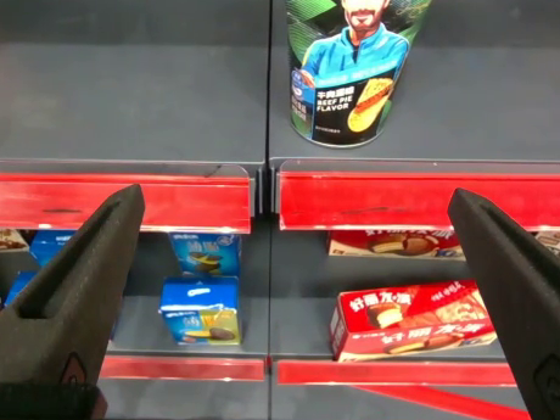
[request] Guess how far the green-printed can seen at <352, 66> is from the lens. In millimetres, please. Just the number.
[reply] 218
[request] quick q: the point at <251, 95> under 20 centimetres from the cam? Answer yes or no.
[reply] no
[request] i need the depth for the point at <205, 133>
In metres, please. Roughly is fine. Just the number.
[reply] 0.27
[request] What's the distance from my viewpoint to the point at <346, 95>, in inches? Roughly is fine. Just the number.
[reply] 9
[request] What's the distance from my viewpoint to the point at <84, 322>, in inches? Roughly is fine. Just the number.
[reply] 3
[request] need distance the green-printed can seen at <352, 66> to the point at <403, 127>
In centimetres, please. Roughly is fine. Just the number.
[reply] 7
